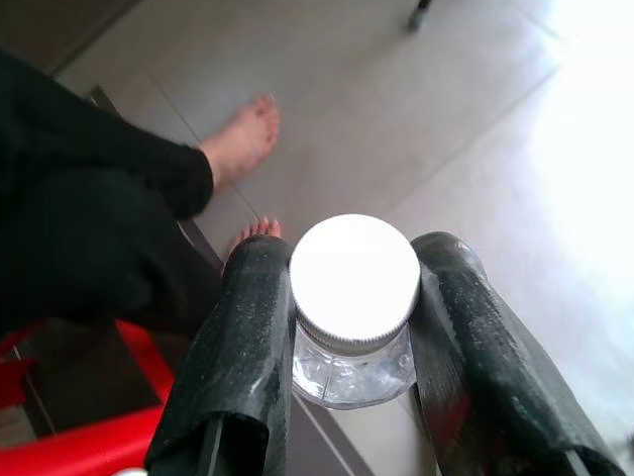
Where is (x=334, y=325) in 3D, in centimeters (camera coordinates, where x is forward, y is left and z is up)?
(7.8, -0.3, -1.7)

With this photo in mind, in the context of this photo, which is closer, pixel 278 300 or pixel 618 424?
pixel 278 300

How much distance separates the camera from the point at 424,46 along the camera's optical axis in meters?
0.743

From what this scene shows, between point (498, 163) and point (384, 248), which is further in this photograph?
point (498, 163)

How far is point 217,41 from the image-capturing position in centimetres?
88.0

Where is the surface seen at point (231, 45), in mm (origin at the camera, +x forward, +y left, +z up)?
(873, 184, 413)

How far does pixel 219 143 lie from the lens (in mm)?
617

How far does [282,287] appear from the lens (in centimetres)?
7.6

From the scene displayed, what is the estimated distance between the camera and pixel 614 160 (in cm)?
64.1

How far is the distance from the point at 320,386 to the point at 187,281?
0.990ft

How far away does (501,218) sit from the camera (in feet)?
2.159

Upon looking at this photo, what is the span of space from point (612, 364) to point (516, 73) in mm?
490

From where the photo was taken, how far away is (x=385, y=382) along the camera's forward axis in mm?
103

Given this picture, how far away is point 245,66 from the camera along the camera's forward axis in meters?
0.857

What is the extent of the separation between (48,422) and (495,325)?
97.6cm

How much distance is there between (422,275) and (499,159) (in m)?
0.674

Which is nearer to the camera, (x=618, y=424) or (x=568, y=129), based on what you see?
(x=618, y=424)
